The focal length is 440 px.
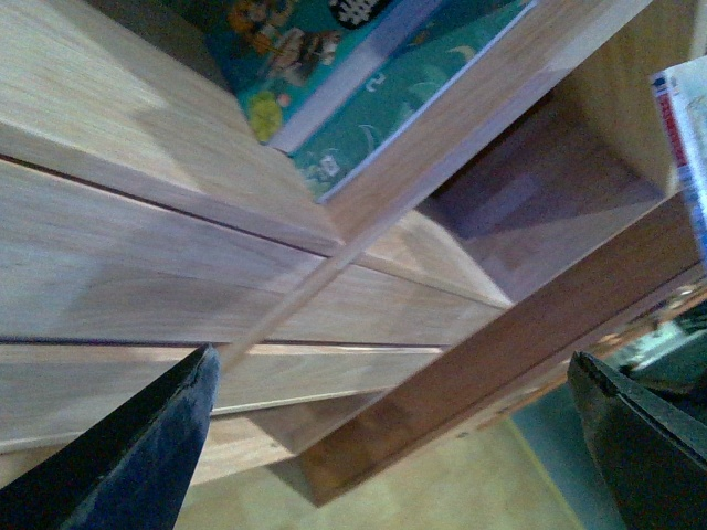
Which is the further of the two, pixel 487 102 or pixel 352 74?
pixel 352 74

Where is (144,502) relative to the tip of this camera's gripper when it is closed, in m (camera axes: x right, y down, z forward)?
(-0.044, 0.017, -0.029)

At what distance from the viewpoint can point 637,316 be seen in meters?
0.84

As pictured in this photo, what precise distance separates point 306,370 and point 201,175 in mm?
389

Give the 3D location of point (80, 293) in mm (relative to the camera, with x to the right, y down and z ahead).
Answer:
(-168, 13, 268)

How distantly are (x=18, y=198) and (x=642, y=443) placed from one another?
24.7cm

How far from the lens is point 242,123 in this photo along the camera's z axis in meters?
0.38

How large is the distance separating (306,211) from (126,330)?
0.16m

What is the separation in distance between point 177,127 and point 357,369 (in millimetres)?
510

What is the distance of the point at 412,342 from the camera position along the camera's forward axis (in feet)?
2.41

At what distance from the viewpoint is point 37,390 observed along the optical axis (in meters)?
0.33

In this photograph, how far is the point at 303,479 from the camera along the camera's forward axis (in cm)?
115.5

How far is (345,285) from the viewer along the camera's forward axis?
43.4 cm

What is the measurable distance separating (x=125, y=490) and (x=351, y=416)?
993 mm

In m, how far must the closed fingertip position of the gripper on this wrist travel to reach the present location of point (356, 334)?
0.47

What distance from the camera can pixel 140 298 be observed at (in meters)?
0.30

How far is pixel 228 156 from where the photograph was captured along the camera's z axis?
1.018ft

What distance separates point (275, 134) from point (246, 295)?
0.14 metres

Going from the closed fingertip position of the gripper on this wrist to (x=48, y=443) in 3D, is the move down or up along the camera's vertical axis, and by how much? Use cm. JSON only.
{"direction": "down", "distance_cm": 14.0}

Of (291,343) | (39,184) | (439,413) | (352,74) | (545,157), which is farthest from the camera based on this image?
(439,413)

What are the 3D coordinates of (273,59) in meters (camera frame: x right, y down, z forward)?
(-0.070, -0.187, 0.385)

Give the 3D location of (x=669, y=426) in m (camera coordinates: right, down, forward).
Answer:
(0.054, 0.027, 0.074)

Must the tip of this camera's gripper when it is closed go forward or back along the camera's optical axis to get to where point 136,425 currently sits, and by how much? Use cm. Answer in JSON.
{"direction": "back", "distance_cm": 3.0}

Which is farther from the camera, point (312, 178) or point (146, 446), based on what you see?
point (312, 178)

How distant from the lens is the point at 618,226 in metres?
0.76

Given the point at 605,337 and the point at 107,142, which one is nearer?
the point at 107,142

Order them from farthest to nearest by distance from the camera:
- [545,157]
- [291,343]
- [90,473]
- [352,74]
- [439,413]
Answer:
[439,413]
[545,157]
[291,343]
[352,74]
[90,473]
